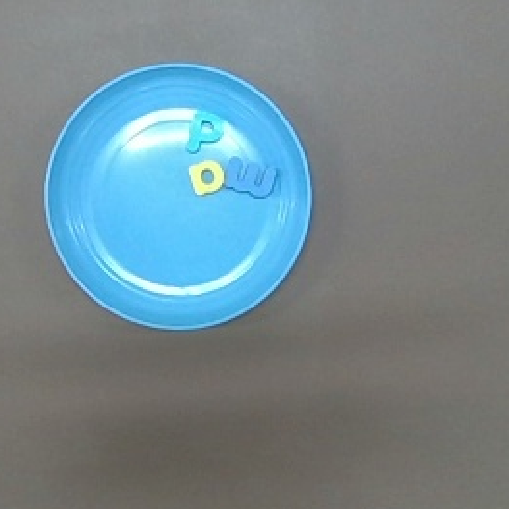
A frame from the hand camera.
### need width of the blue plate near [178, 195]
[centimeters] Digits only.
19.8

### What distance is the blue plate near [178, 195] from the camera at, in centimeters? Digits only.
57.0

